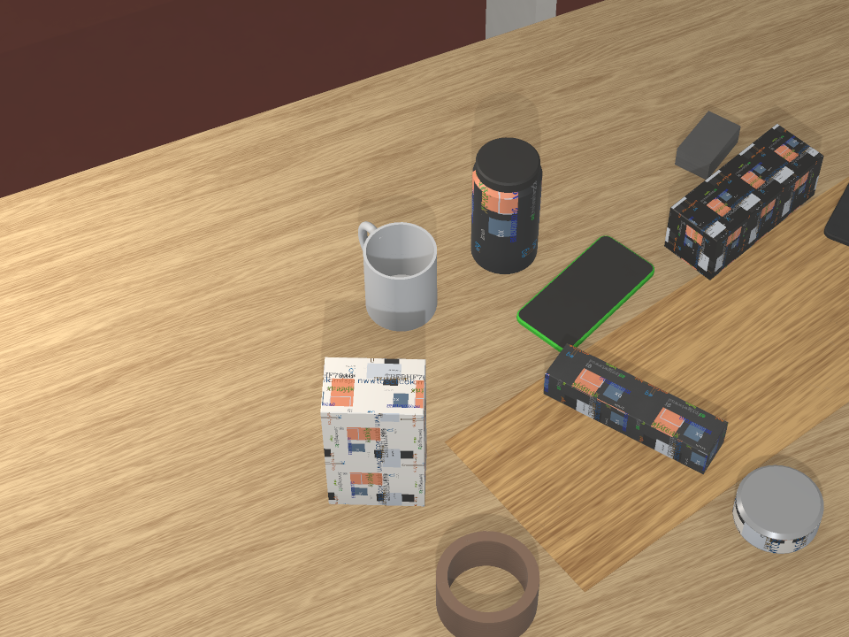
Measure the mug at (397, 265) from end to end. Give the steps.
True size ≈ 11.5 cm
Opposite edges: (397, 222), (397, 330)
Size in the image = 330 − 222 = 108 px
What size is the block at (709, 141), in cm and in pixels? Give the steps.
True size ≈ 7.7 cm
Opposite edges: (687, 170), (727, 120)
Size in the image = √((727 − 687)² + (170 − 120)²) = 64 px
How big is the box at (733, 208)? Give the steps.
True size ≈ 19.1 cm
Opposite edges: (677, 254), (809, 146)
Size in the image = √((809 − 677)² + (254 − 146)²) = 171 px
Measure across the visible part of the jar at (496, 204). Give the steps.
True size ≈ 7.2 cm
Opposite edges: (471, 204), (539, 206)
Size in the image = √((539 − 471)² + (206 − 204)²) = 68 px
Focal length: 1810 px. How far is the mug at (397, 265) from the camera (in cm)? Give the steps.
Distance from the camera = focal length × true size / size in the image = 1810 × 11.5 / 108 = 192.7 cm
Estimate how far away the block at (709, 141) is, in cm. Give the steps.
Distance from the camera = focal length × true size / size in the image = 1810 × 7.7 / 64 = 217.8 cm
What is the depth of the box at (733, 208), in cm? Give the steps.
Distance from the camera = focal length × true size / size in the image = 1810 × 19.1 / 171 = 202.2 cm
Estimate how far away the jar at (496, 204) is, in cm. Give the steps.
Distance from the camera = focal length × true size / size in the image = 1810 × 7.2 / 68 = 191.6 cm
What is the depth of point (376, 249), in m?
1.925
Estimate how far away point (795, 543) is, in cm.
175.3
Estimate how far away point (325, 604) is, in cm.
174.0
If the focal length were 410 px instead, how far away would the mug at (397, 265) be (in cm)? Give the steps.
Distance from the camera = focal length × true size / size in the image = 410 × 11.5 / 108 = 43.7 cm
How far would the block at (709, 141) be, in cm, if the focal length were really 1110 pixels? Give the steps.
Distance from the camera = focal length × true size / size in the image = 1110 × 7.7 / 64 = 133.5 cm
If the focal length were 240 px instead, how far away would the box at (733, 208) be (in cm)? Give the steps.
Distance from the camera = focal length × true size / size in the image = 240 × 19.1 / 171 = 26.8 cm
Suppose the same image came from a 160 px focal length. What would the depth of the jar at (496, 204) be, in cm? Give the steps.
Distance from the camera = focal length × true size / size in the image = 160 × 7.2 / 68 = 16.9 cm
